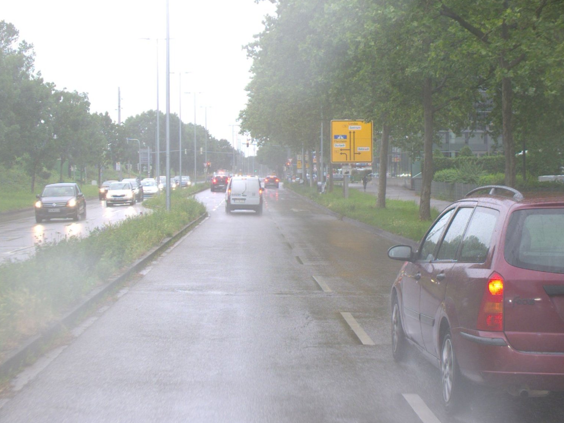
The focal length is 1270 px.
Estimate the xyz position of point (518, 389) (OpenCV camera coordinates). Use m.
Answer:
(1.29, 0.97, 6.99)

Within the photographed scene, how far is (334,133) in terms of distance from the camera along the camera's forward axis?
78.8 meters

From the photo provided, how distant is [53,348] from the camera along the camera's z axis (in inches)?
441

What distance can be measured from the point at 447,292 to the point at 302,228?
233ft

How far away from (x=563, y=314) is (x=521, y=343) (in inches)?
11.0

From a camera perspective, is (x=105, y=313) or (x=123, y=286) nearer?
(x=105, y=313)

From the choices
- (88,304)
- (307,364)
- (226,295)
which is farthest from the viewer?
(226,295)

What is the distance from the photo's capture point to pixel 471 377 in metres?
7.77

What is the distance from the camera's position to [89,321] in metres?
13.4

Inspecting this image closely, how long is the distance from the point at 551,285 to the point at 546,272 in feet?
0.31

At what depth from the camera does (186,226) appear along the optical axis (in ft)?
115

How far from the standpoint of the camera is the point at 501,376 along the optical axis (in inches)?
286

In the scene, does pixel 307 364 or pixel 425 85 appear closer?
pixel 307 364

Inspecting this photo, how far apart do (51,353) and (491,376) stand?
16.1 feet

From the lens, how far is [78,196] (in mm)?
53921

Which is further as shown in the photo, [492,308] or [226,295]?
[226,295]

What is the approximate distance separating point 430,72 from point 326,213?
38351 mm

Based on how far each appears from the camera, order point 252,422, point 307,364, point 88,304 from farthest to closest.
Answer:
point 88,304 → point 307,364 → point 252,422

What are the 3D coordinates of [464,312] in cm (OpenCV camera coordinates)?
(103, 56, 719)

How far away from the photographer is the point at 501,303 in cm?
707

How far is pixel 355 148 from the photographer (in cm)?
7878

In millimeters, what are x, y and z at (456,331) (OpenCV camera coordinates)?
(1050, 718, 7677)

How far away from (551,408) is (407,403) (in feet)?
6.00
